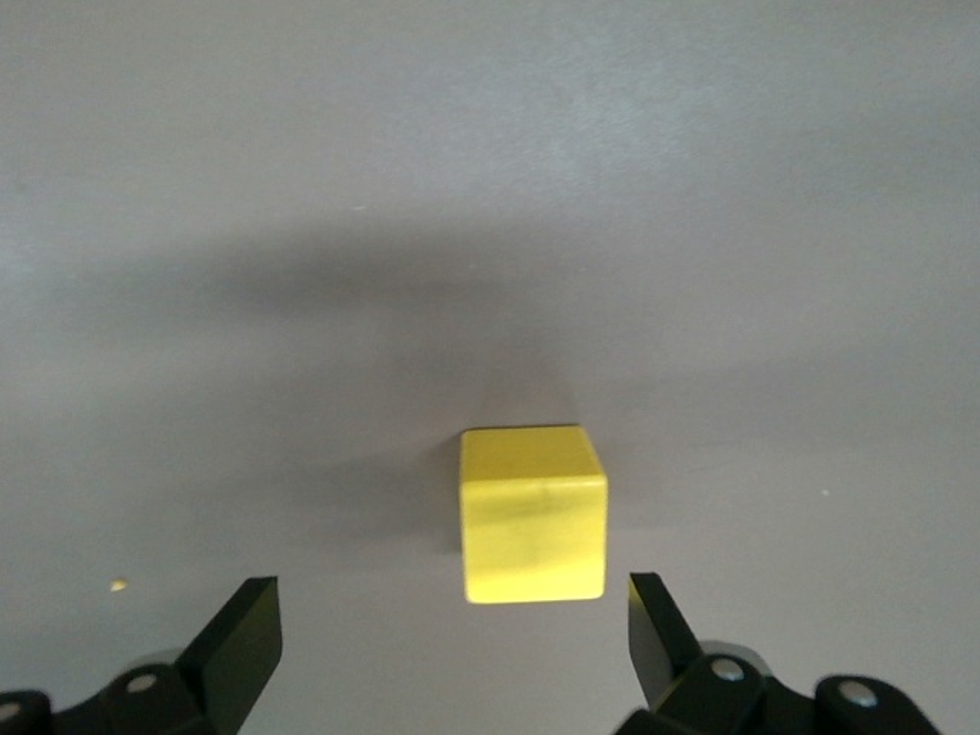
would the yellow block at pixel x=532, y=483 be more than 2 centimeters across
1. Yes 2. No
1
Let me know the depth of the yellow block at pixel x=532, y=483.
1. 97.9 centimeters 2. 57.9 centimeters 3. 34.2 centimeters 4. 20.2 centimeters
4
